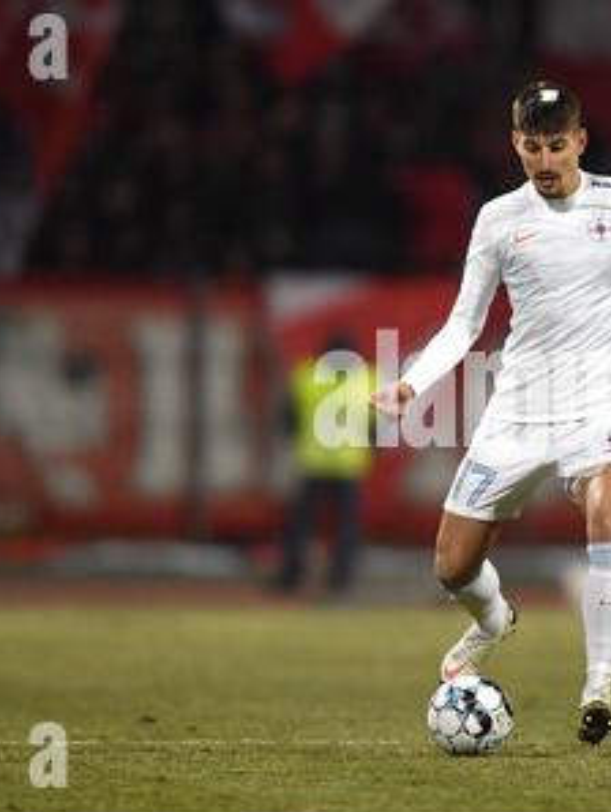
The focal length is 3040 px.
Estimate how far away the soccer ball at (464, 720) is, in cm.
1150.0
